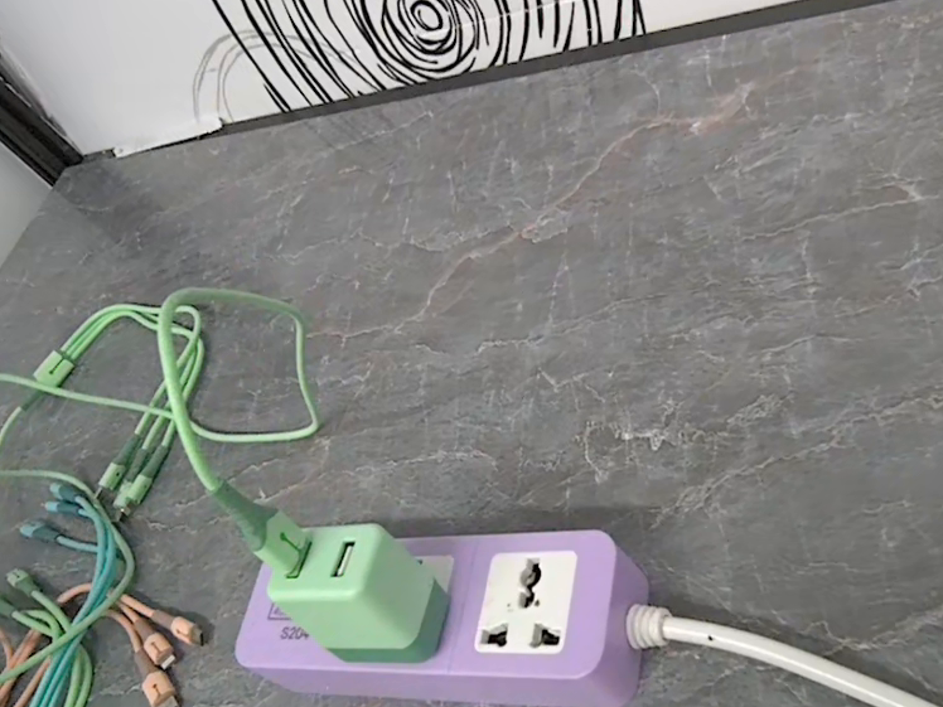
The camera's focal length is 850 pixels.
If the green adapter located at (358, 595) were nudged slightly leftward in the image, would it get farther sideways from the purple power strip located at (585, 673)?
Answer: Yes
Which way should the wrist shift in the image, right or left, to go from hovering above the green adapter located at (358, 595) to hovering above the purple power strip located at (585, 673)?
Answer: Right
